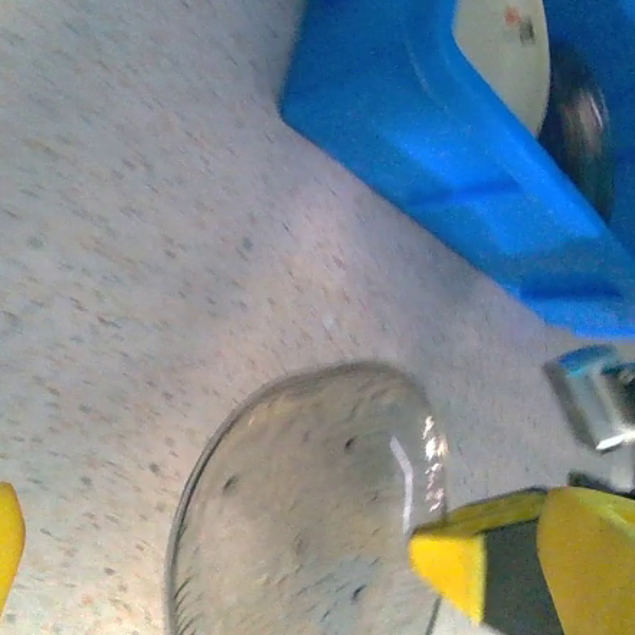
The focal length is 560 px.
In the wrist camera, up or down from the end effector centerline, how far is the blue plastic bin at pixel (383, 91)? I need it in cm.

Up: 5.0 cm.

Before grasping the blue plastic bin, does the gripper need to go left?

No.

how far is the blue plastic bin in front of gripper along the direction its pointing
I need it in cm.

About 16.9 cm.

